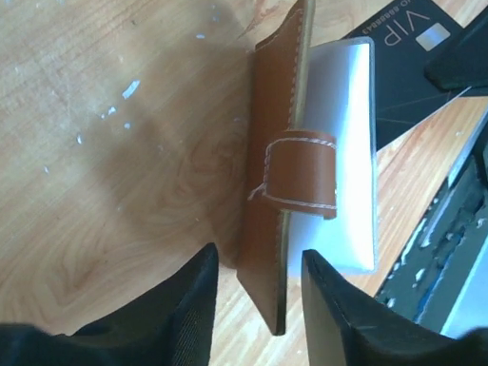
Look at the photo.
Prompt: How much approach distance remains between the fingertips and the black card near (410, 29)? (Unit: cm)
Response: 8.3

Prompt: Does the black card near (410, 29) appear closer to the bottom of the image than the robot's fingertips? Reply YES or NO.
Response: NO

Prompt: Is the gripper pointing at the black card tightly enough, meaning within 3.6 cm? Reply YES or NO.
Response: NO

